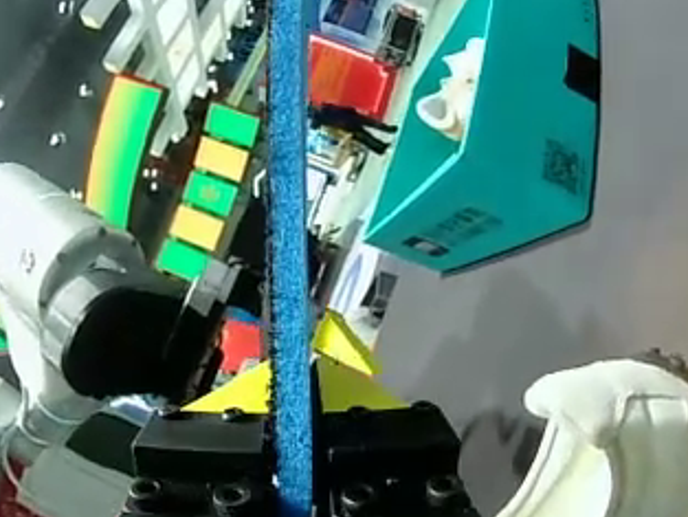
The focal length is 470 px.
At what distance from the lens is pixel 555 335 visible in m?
0.38

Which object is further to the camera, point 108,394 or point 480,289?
point 480,289

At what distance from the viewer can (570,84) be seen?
401 millimetres

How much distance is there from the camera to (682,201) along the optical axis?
26.4cm

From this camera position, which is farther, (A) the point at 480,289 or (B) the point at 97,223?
(A) the point at 480,289

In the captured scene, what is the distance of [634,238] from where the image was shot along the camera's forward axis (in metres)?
0.31

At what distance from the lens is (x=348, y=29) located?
764.4cm

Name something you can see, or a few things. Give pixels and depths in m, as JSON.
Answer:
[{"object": "shoe", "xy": [616, 504], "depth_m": 0.143}, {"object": "insole", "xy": [291, 128], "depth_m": 0.078}]

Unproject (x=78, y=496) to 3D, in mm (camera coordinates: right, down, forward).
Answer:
(-2749, 2712, 4003)

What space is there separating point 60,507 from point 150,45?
7.48 meters

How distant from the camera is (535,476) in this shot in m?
0.21

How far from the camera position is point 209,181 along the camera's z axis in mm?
7983

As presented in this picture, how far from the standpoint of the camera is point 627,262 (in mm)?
313

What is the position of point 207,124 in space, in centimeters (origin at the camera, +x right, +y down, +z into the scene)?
(-247.9, -243.1, 800.1)

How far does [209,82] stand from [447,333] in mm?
8821

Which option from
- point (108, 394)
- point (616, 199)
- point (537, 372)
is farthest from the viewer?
point (537, 372)

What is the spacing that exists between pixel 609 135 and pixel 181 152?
329.13 inches

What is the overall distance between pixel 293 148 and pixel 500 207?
0.38 meters
